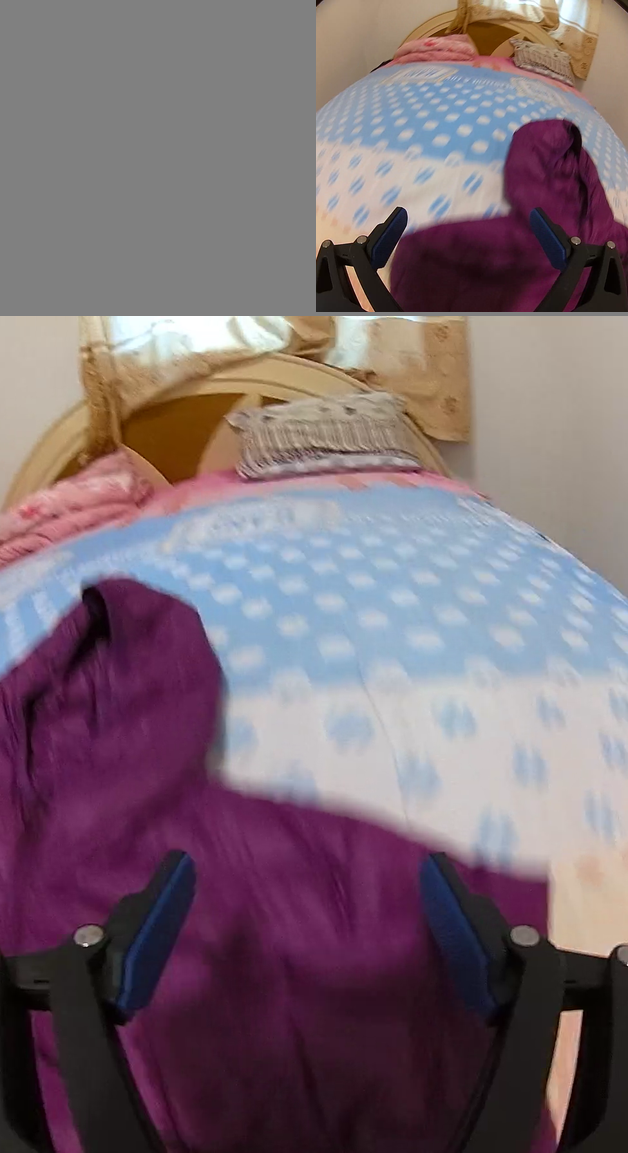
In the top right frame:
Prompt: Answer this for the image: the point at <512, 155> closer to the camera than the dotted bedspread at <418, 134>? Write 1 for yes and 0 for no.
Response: 1

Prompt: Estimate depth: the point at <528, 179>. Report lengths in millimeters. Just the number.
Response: 196

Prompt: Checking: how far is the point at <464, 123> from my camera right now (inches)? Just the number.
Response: 12.7

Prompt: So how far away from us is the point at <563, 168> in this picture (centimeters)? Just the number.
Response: 22.4

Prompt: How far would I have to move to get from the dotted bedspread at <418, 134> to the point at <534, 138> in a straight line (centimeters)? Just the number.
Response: 22.1

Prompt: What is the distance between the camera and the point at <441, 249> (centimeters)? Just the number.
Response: 12.8

